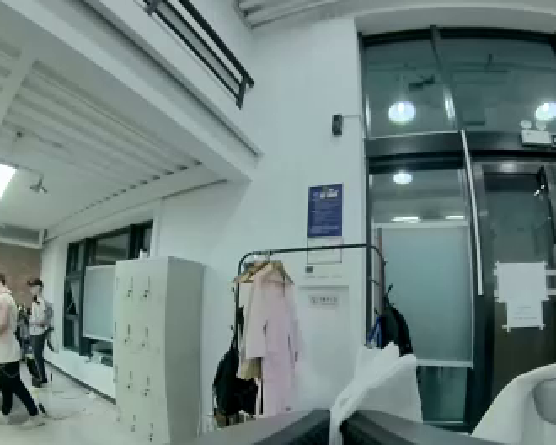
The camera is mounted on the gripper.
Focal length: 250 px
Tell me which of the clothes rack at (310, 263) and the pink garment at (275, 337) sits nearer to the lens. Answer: pink garment
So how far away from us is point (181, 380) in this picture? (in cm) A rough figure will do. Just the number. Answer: 200
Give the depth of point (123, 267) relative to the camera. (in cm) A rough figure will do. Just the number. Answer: 245
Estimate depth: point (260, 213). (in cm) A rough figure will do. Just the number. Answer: 240
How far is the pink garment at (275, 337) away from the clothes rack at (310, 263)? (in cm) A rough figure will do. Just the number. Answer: 72
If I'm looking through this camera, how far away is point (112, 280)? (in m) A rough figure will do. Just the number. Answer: 3.72
